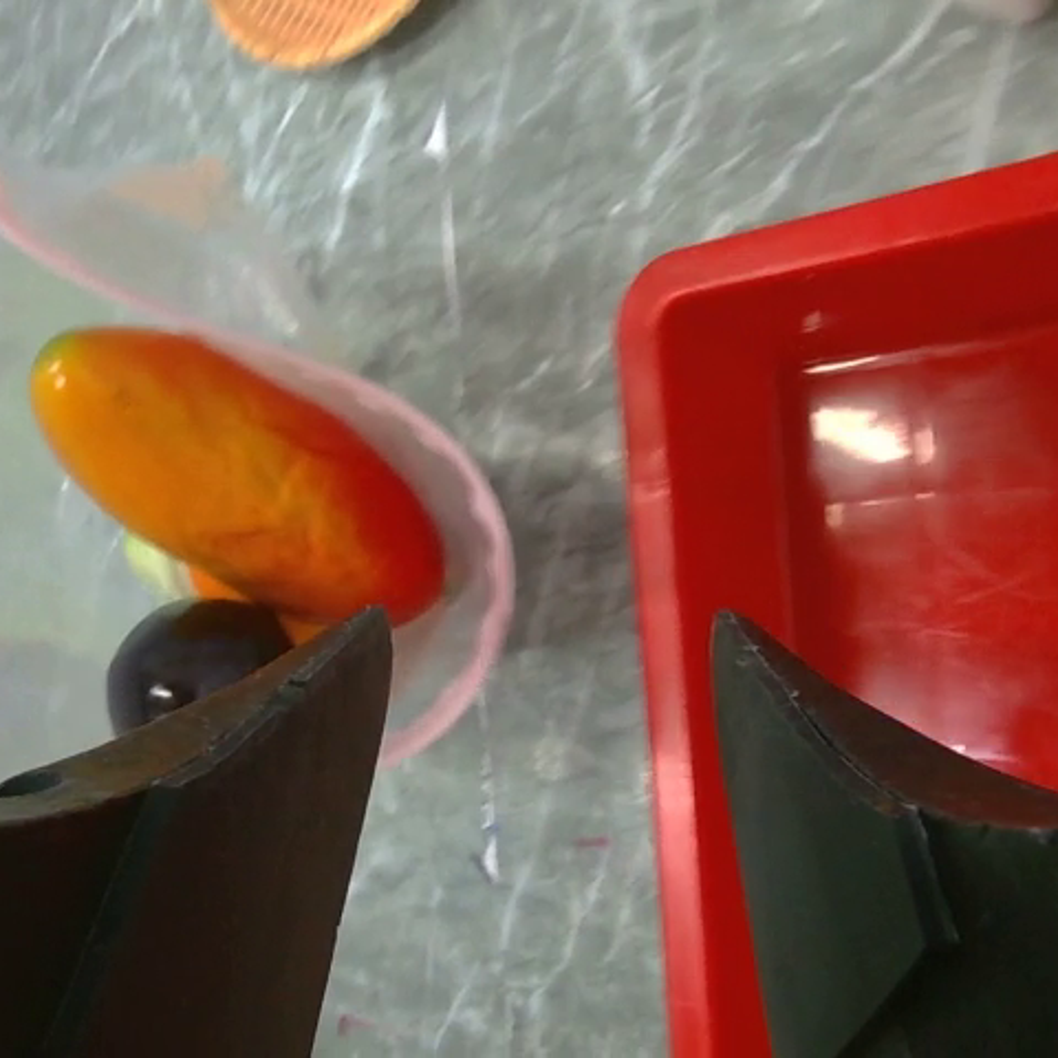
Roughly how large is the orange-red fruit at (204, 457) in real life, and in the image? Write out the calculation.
True size ≈ 10.0 cm
Opposite edges: (36, 361), (440, 592)
Size in pixels = √((440 − 36)² + (592 − 361)²) = 465 px
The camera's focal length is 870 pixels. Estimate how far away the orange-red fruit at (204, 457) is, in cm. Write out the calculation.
Distance = focal length × true size ÷ size in pixels = 870 × 10.0 ÷ 465 = 18.7 cm
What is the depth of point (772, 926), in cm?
10.0
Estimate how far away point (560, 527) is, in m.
0.33
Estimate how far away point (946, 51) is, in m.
0.26
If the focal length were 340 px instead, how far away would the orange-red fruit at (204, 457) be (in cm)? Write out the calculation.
Distance = focal length × true size ÷ size in pixels = 340 × 10.0 ÷ 465 = 7.3 cm
